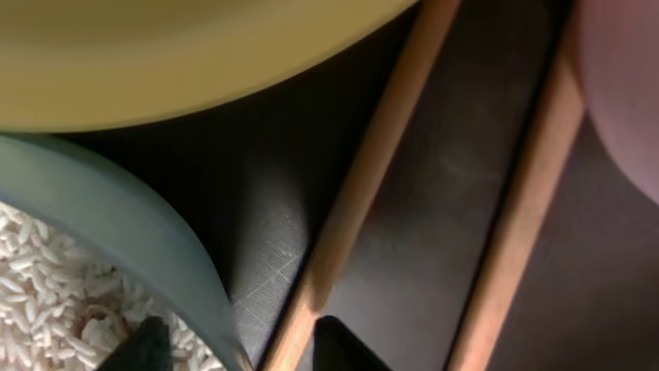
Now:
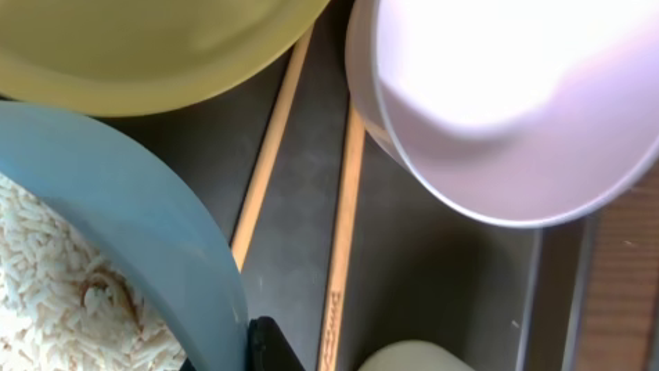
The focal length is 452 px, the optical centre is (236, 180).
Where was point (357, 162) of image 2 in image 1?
[549, 186]
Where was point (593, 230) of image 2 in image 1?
out of view
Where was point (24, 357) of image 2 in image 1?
out of view
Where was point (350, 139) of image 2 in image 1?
[543, 138]
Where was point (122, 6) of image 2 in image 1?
out of view
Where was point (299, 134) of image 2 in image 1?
[436, 126]
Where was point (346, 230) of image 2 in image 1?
[497, 299]
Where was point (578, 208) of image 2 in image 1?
out of view
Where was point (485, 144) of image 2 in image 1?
out of view
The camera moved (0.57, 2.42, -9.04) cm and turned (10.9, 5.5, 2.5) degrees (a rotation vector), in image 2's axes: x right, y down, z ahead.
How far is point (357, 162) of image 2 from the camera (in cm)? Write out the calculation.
Match in image 1: (549, 186)
Lens distortion: small
With the camera's turn undone = (549, 186) rotated by (-10.9, -5.5, -2.5) degrees = (495, 258)
Disparity in x = 495 − 357 = 138 px
Pixels from centre = 495 − 236 = 259 px
Depth = (focal length × move right − pixels from centre × move ahead) / disparity = (452 × 0.57 − 259 × (-9.04)) / 138 = (257.64 − (-2341.36)) / 138 = 2599 / 138 = 18.8 cm
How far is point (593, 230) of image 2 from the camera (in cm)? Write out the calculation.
Match in image 1: out of view, so can't triangulate
Depth ≈ 20.1 cm
